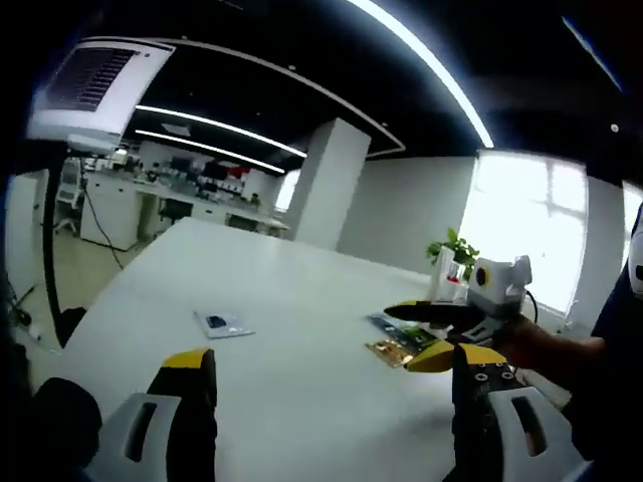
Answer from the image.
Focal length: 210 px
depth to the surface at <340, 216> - 317 cm.
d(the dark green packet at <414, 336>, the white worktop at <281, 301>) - 25 cm.
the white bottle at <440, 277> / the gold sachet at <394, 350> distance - 21 cm.
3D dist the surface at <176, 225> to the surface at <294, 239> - 231 cm.
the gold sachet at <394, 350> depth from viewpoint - 29 cm.
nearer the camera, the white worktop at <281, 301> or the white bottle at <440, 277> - The white worktop.
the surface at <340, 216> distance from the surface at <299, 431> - 314 cm.
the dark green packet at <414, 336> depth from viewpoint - 36 cm.
